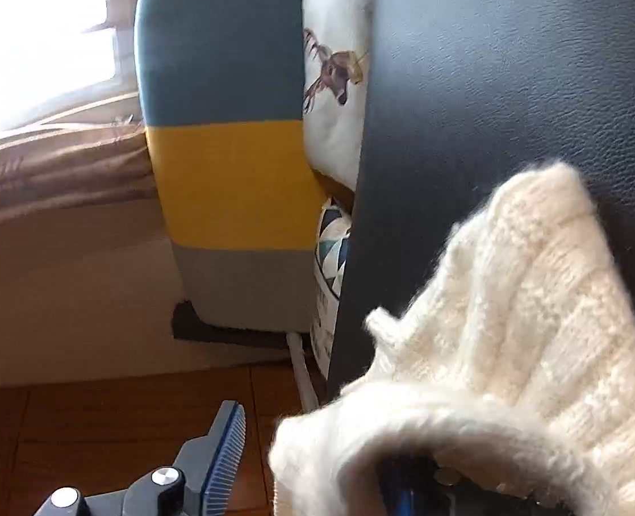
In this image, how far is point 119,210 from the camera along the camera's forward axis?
1111mm

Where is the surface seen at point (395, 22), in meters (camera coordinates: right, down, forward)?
(0.050, -0.154, 0.183)

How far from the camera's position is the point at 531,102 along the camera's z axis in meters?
0.10

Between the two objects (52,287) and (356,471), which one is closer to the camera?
(356,471)

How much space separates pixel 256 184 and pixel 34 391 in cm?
174.2

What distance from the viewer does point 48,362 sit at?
135.4 centimetres

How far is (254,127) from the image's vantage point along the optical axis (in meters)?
0.78

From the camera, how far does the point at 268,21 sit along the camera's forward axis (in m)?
0.63

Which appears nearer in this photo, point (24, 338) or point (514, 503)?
point (514, 503)

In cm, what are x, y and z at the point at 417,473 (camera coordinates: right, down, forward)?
(2.6, 5.2, 7.1)

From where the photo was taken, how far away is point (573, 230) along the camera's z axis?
0.271 feet

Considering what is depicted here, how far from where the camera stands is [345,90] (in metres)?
0.53

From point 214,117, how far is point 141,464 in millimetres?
1375

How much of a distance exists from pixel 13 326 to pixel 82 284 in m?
0.54

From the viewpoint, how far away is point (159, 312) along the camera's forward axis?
4.525 ft

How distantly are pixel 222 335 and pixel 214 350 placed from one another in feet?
1.08

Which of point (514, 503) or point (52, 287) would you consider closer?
point (514, 503)
